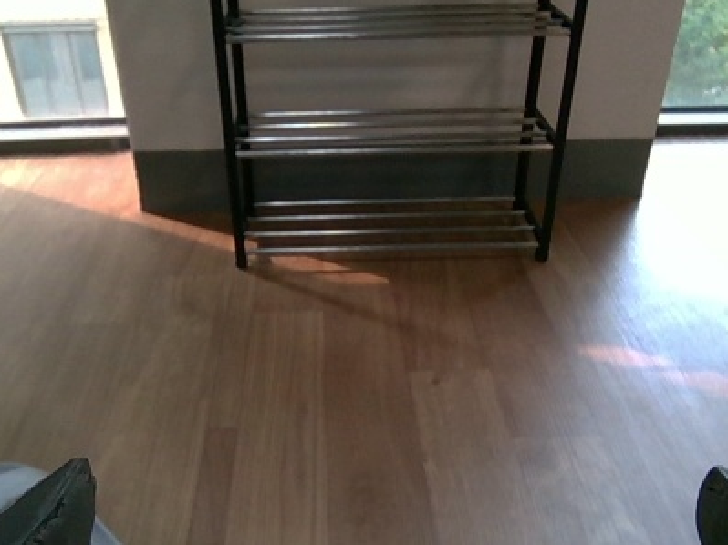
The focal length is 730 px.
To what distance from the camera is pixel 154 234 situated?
1258mm

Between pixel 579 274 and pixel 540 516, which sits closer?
pixel 540 516

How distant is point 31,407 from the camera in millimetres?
867

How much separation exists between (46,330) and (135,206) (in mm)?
402

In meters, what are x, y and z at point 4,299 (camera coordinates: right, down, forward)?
(-0.544, 0.041, 1.078)

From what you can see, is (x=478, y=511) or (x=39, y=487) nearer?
(x=39, y=487)

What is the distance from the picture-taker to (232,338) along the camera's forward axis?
99.7 centimetres

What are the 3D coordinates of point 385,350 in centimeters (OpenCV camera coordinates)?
(2.9, 10.6, 97.6)

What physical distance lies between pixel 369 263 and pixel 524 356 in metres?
0.32

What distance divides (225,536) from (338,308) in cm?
42.9

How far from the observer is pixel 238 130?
1.27 meters

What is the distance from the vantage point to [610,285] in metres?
1.13

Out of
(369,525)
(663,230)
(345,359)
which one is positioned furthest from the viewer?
(663,230)

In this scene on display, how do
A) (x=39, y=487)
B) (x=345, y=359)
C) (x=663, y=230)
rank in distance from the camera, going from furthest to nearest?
(x=663, y=230) > (x=345, y=359) > (x=39, y=487)

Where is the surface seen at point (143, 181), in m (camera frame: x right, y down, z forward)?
(-0.395, -0.162, 1.301)

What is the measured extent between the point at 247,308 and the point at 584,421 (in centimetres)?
49.3

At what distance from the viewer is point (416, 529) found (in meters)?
0.72

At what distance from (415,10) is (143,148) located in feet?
1.69

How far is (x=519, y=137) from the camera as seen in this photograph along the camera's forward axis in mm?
1301

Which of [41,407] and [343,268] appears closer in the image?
[41,407]

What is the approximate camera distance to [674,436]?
84.1cm

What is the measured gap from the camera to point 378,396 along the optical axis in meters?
0.89

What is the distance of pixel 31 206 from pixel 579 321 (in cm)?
100.5
